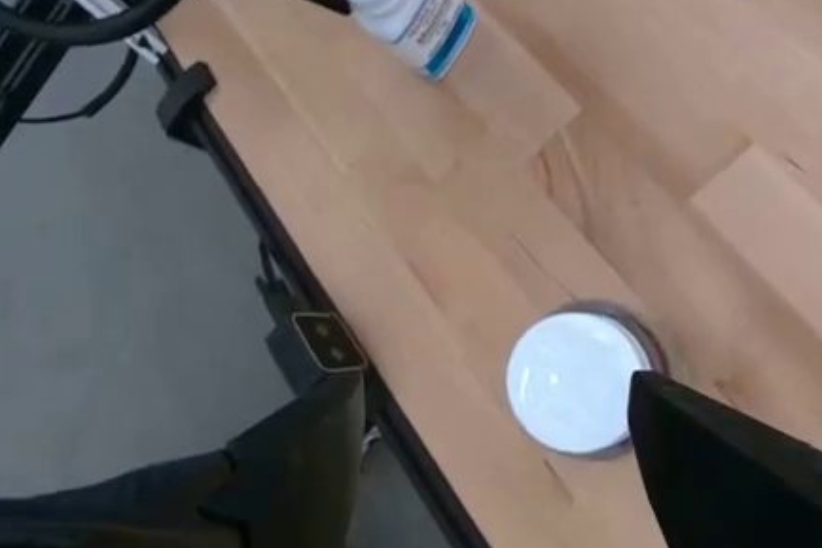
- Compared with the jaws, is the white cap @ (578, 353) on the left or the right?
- right
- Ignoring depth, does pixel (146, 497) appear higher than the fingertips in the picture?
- no
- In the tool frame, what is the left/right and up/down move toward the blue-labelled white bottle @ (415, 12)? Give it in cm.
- left by 2.7 centimeters / up by 8.0 centimeters
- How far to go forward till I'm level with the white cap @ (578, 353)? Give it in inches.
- ~3.8 inches
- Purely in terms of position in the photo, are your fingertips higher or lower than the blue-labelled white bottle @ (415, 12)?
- lower
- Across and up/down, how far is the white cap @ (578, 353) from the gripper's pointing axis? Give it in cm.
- right by 3.6 centimeters / down by 4.1 centimeters
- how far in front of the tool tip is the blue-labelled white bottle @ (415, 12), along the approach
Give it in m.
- ~0.269 meters
